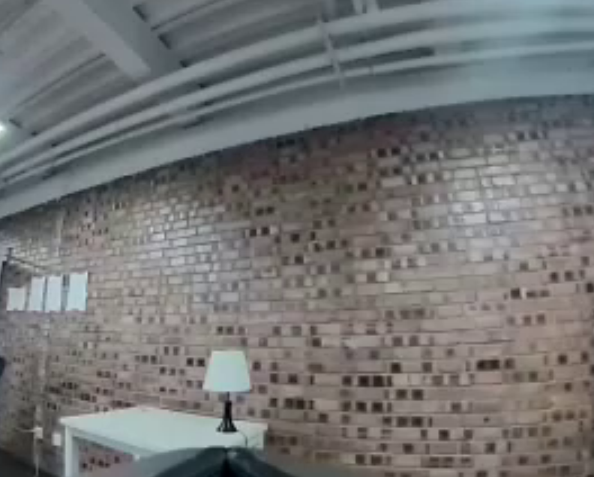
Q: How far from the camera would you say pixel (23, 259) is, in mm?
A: Somewhere near 2352 millimeters.
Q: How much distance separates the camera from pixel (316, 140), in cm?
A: Pixel (316, 140) sits about 189.2 centimeters away.
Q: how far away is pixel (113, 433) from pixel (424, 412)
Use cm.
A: They're about 132.5 centimeters apart.
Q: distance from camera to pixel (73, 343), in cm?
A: 193.9 centimeters, roughly.
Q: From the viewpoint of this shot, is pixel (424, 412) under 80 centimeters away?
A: No.
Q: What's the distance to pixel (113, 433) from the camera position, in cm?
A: The depth is 110.3 centimeters.
